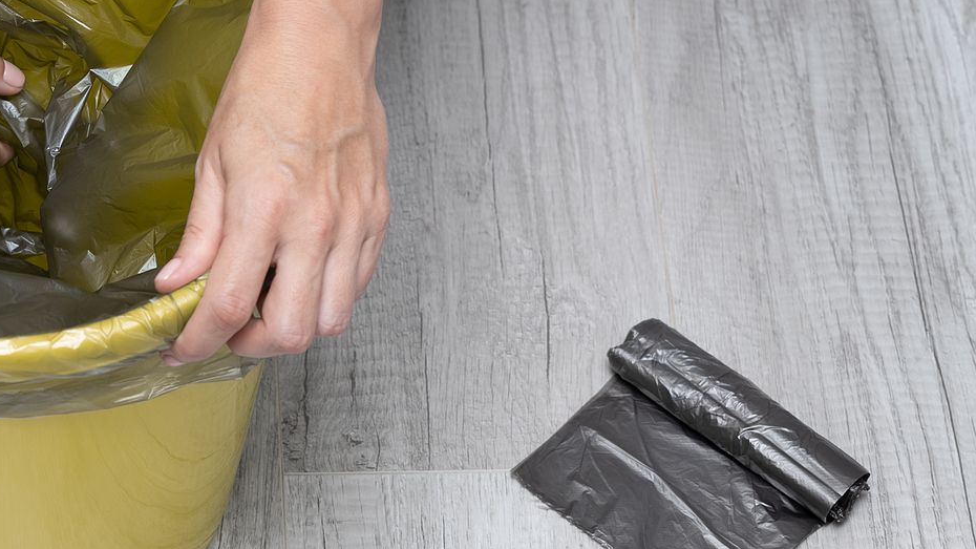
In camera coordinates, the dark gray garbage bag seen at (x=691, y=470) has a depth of 105.8 centimeters.
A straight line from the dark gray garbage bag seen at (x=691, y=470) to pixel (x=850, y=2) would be 28.7 centimeters long.
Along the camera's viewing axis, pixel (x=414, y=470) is 105.5 centimeters out.
